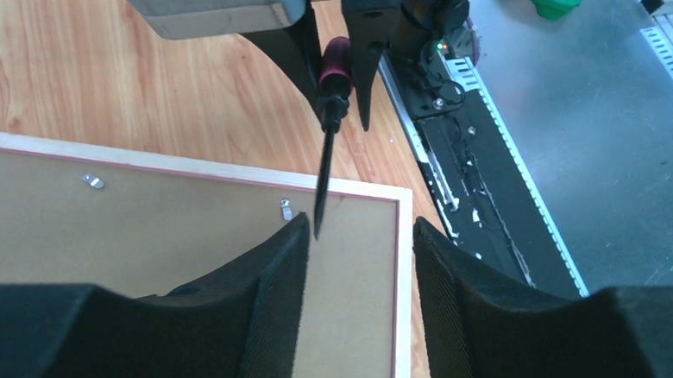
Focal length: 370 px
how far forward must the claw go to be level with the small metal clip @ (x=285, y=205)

0.124 m

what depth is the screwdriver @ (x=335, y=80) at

0.200 m

